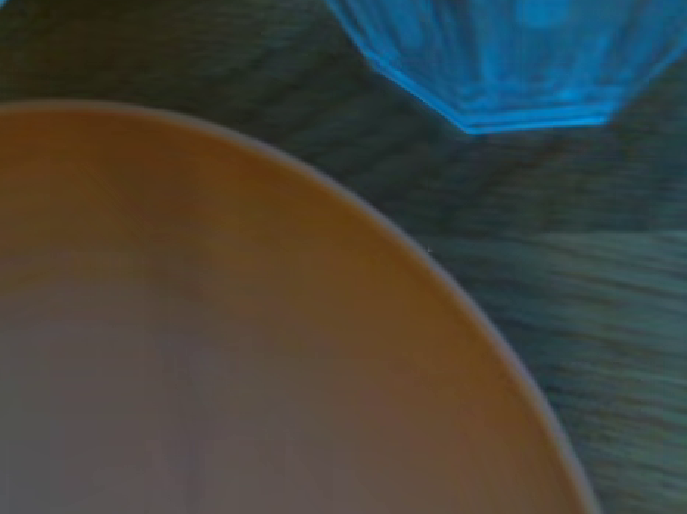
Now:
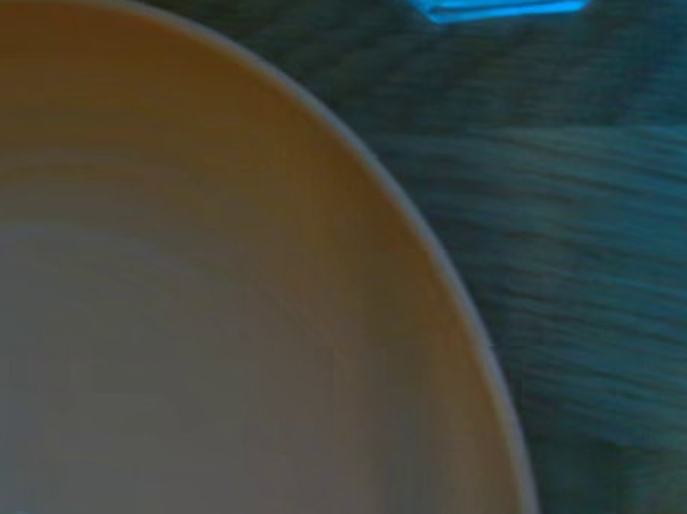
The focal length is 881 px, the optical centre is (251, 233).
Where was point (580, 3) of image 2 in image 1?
[604, 118]
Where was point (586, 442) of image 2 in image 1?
out of view
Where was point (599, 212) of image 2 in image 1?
[633, 312]
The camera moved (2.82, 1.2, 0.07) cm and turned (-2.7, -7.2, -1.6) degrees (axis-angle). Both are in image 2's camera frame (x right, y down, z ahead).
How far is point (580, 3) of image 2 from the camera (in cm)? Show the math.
In image 1: (604, 118)
Lens distortion: small
With the camera's turn undone = (604, 118) rotated by (2.7, 7.2, 1.6) degrees = (747, 79)
Parallax in x = 747 - 580 = 167 px
Pixels from centre = 747 - 251 = 496 px
Depth = (focal length · move right - pixels from centre · move ahead) / parallax = (881 · 2.82 - 496 · 0.07) / 167 = (2484.42 - 34.72) / 167 = 2449.7 / 167 = 14.7 cm
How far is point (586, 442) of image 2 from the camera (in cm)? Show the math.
In image 1: out of view, so can't triangulate
Depth ≈ 14.3 cm
